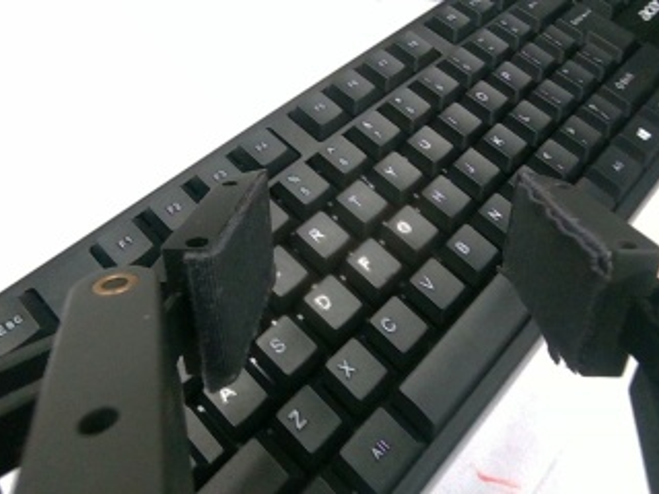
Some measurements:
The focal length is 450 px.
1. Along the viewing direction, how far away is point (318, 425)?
About 12.2 centimetres from the camera.
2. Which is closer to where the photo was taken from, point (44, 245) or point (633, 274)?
That's point (633, 274).
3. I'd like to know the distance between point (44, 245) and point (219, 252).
Around 12.1 centimetres, point to point.
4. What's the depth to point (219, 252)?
Estimated at 7.9 centimetres.
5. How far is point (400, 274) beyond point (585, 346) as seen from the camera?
Just about 6.5 centimetres.
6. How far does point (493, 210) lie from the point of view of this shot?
I'd say 15.4 centimetres.
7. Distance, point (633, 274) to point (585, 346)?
It comes to 1.6 centimetres.
